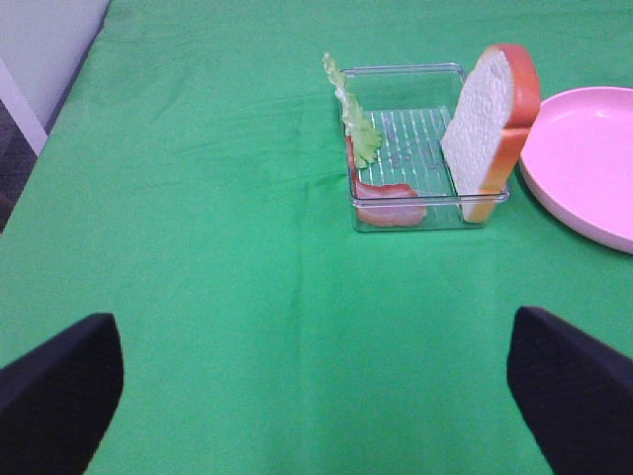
Between point (x=550, y=434) and point (x=456, y=358), the one that comes first in depth is point (x=550, y=434).
Subtracting the depth of point (x=42, y=445) from that of point (x=331, y=446) gives 10 in.
The depth at point (x=182, y=443) is 13 in.
Measured from the camera, point (x=566, y=332) is 4 in away.
From where the picture was taken, point (x=570, y=18) is about 26 in away.
A straight line from point (x=42, y=445) to point (x=331, y=446) would be 11 in long.
